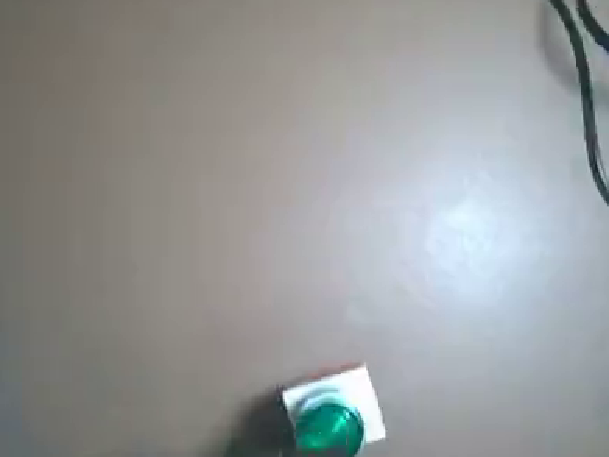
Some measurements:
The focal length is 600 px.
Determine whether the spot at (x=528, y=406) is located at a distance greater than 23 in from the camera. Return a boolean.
False

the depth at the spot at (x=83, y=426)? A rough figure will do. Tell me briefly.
I'd estimate 12 in.

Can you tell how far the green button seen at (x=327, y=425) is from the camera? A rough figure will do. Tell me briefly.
Looks like 8 in.

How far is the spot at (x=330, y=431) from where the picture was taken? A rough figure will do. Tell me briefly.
Its depth is about 8 in.

